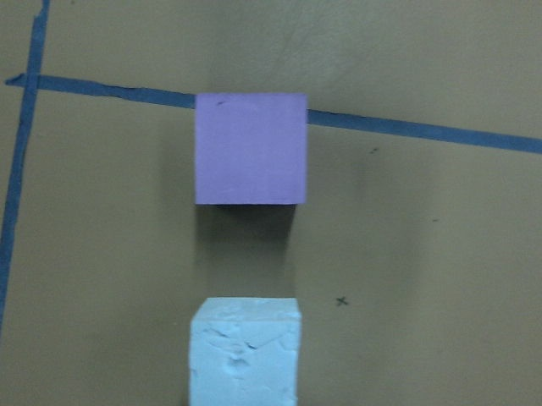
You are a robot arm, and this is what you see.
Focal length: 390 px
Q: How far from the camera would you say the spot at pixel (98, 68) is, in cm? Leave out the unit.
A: 26.9
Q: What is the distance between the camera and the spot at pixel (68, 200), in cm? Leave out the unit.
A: 26.9
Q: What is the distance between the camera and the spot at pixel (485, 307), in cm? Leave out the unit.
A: 27.4
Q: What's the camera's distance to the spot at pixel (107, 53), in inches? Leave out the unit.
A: 10.6
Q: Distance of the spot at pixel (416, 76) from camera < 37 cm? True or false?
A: true
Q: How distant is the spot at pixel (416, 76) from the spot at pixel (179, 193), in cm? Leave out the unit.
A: 18.3
